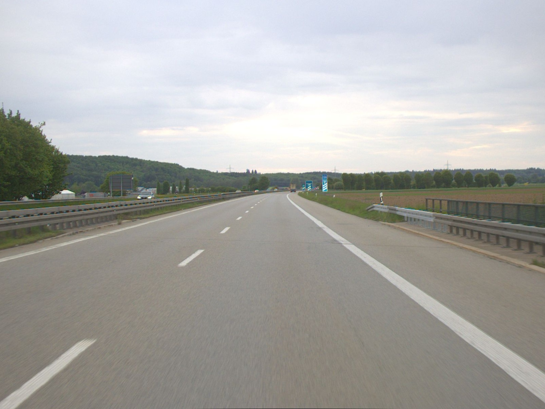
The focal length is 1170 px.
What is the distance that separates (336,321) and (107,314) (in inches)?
113

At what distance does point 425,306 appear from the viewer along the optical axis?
50.7ft

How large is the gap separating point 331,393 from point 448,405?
955 millimetres

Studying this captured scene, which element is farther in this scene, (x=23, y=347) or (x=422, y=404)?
(x=23, y=347)

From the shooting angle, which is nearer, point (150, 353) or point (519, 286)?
point (150, 353)

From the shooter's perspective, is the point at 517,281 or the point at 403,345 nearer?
the point at 403,345

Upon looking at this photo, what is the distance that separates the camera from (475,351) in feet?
36.8

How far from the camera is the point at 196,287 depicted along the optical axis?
18.6 metres

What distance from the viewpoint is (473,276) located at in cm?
2088

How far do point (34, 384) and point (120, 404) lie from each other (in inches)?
44.6

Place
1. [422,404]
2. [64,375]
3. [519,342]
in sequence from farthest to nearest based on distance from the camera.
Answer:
[519,342] > [64,375] > [422,404]

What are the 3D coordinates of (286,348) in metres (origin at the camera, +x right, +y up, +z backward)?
(0.14, -1.39, -11.41)

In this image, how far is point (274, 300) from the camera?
53.4ft

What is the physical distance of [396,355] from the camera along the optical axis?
10874mm

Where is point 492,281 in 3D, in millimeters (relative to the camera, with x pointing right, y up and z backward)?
(3748, -1300, -19865)

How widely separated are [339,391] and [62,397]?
6.84 feet

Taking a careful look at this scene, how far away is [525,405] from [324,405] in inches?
56.7

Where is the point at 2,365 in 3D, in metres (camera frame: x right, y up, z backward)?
(-2.34, -1.38, -10.14)

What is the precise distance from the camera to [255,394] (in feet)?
28.9

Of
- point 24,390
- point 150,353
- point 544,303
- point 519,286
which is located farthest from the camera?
point 519,286

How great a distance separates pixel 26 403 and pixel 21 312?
6385mm

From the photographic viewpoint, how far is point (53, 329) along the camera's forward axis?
1284 cm

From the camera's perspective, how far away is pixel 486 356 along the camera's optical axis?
35.7 feet
